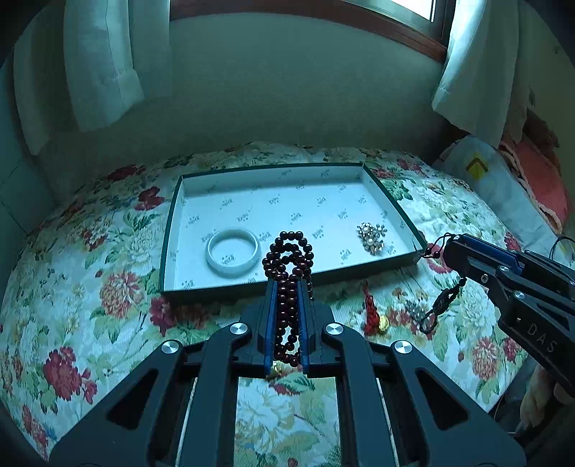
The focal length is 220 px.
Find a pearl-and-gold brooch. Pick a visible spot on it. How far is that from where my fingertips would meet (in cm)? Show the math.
Where the fingertips would meet: pixel (286, 289), depth ≈ 13.1 cm
Pearl-and-gold brooch: pixel (371, 238), depth ≈ 29.3 cm
Ahead = object depth - fingertip depth = 29.3 - 13.1 = 16.2 cm
Right of the fingertips ≈ 11.8 cm
Down from the fingertips ≈ -2.6 cm
Distance = sqrt(ahead^2 + right^2 + down^2) = sqrt(16.2^2 + 11.8^2 + (-2.6)^2) = 20.2 cm
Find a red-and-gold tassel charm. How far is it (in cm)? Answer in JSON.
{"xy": [372, 315], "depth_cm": 22.1}
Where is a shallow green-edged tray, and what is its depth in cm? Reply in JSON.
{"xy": [172, 219], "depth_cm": 27.1}
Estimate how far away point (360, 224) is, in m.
0.327
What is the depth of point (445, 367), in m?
0.176
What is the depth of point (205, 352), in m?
0.063
